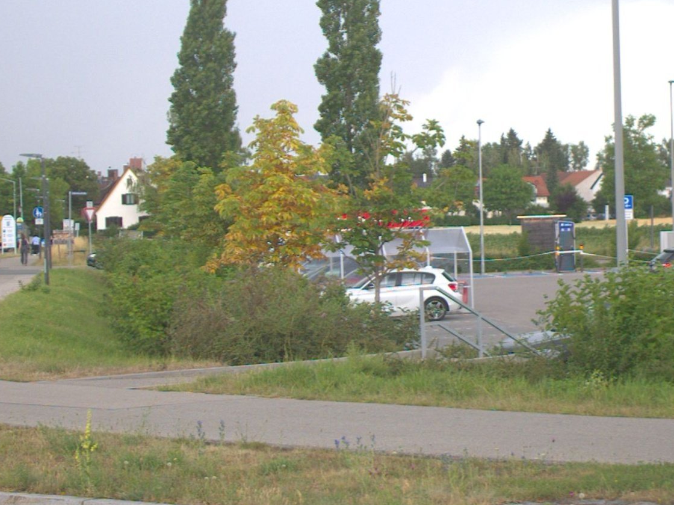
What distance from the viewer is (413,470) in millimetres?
13022

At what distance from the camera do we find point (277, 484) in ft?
41.3

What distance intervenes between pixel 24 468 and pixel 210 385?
6967 mm

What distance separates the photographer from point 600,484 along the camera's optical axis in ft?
39.4

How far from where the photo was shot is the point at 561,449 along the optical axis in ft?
46.0

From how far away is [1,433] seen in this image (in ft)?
52.8

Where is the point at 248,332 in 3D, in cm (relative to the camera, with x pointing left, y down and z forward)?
(109, 98, 2535)

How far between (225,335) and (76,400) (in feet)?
24.3

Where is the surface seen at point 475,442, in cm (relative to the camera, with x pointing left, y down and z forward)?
(-99, 134, 1472)

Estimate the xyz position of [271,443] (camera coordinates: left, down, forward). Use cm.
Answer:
(47, 136, 1482)

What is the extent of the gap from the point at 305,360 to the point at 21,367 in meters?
5.17

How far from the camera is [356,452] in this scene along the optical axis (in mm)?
13317

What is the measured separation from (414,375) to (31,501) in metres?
10.5

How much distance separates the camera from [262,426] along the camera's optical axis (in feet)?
54.1

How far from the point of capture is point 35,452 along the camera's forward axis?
14.8 metres

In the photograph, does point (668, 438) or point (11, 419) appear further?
point (11, 419)

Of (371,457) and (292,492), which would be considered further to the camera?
(371,457)

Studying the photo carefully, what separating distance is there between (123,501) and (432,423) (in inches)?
190

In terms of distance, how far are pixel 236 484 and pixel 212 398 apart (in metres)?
7.12

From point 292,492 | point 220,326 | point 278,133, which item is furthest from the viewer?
point 278,133

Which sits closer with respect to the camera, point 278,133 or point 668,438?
point 668,438

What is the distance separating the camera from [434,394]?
1874 cm

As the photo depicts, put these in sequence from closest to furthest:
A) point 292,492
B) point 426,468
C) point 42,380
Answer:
point 292,492 < point 426,468 < point 42,380
